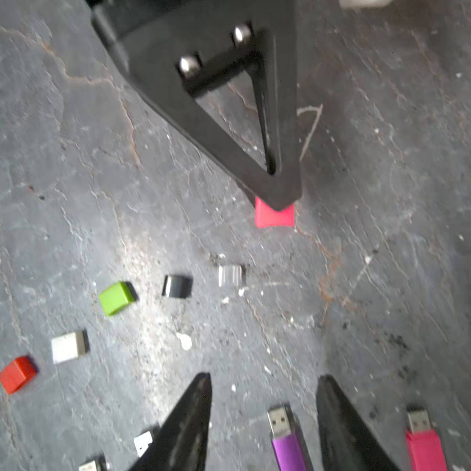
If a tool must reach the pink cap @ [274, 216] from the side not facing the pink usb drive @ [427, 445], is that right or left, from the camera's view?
Left
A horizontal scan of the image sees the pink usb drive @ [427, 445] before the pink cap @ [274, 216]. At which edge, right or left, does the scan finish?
Left
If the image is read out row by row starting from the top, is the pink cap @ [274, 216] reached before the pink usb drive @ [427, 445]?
Yes
